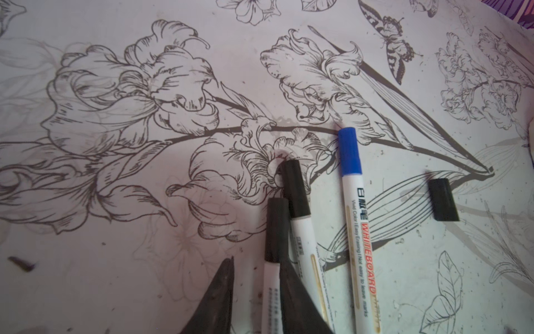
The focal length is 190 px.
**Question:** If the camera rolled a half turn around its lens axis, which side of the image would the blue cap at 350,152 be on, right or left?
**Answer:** left

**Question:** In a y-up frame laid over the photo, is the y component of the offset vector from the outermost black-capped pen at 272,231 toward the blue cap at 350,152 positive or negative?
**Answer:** positive

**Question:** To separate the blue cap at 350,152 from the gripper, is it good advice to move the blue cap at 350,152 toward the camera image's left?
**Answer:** no

